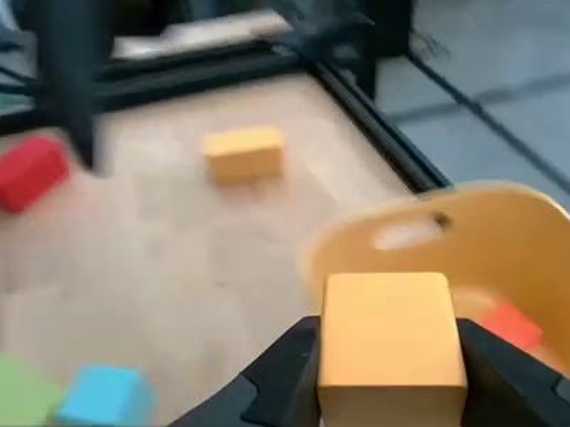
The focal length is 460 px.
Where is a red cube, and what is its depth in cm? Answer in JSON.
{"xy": [19, 177], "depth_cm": 34.7}
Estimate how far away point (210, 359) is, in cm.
27.3
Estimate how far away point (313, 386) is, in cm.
8.3
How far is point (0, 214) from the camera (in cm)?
35.9
